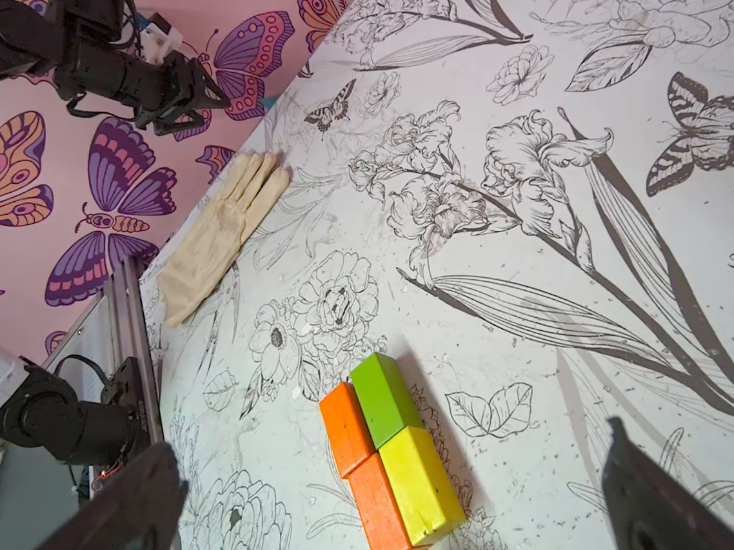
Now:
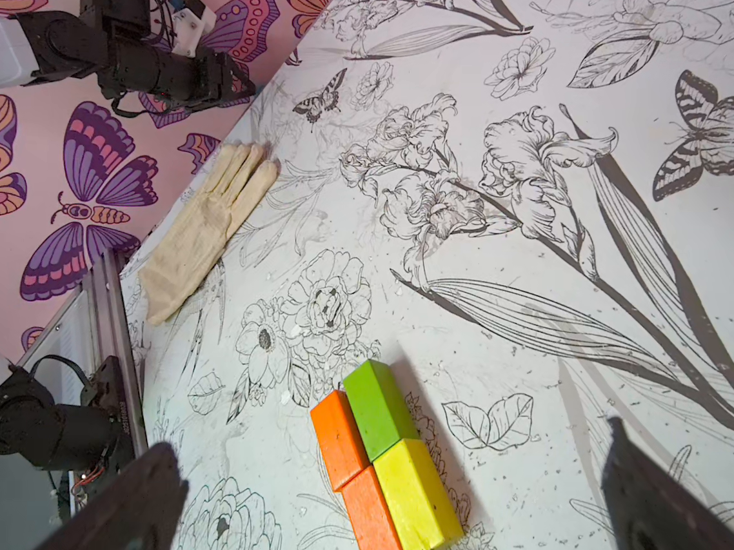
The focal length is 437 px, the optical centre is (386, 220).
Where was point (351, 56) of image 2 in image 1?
[360, 67]
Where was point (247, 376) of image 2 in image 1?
[260, 373]
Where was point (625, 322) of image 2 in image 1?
[620, 312]
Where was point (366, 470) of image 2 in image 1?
[372, 457]
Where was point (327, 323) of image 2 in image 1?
[337, 320]
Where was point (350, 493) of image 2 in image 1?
[357, 479]
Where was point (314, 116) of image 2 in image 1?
[325, 125]
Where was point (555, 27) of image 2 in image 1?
[553, 35]
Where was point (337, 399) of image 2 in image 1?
[345, 391]
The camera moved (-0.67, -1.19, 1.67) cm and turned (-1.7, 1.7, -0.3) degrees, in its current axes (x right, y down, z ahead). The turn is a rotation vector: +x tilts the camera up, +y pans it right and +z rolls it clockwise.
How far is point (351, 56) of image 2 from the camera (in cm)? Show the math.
Match in image 1: (360, 67)
Lens distortion: small, but non-square pixels can throw off triangulation
Depth ≈ 55.9 cm
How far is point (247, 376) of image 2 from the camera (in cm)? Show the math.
Match in image 1: (260, 373)
Lens distortion: small, but non-square pixels can throw off triangulation
Depth ≈ 44.3 cm
